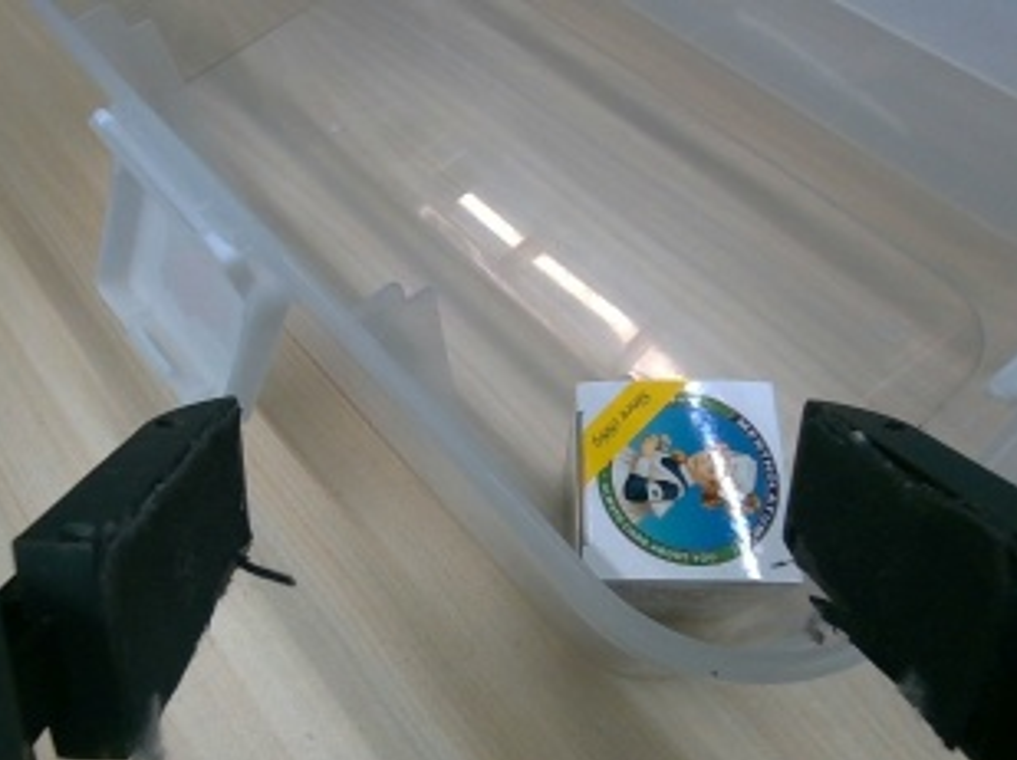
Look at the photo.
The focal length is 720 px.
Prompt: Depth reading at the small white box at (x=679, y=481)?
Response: Approximately 151 millimeters

